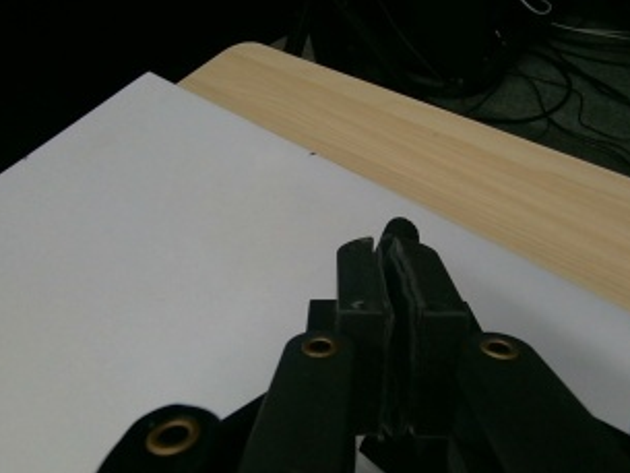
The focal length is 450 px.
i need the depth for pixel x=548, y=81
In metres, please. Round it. It's roughly 1.28 metres from the lens.
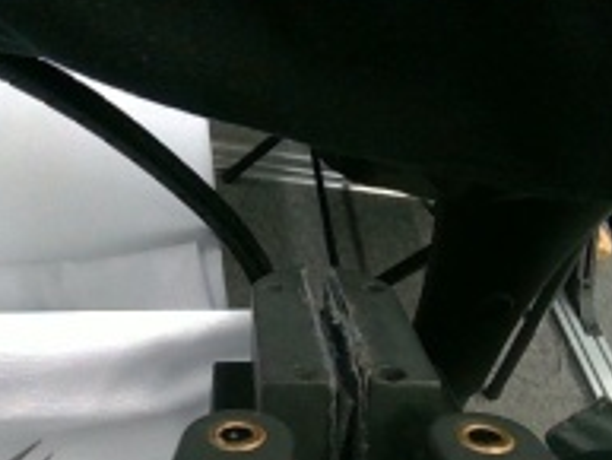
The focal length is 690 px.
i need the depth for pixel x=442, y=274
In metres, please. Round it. It's roughly 0.38 metres from the lens.
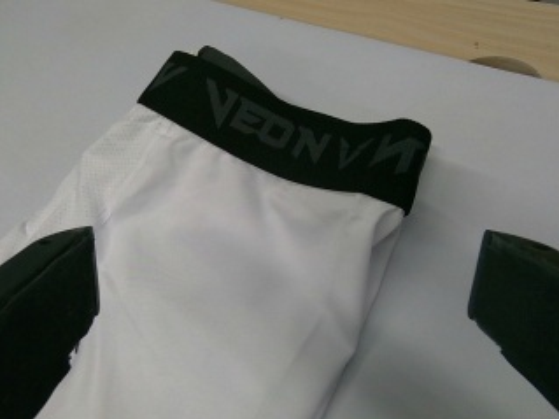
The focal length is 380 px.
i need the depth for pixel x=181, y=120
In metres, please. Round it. It's roughly 0.20 metres from the lens.
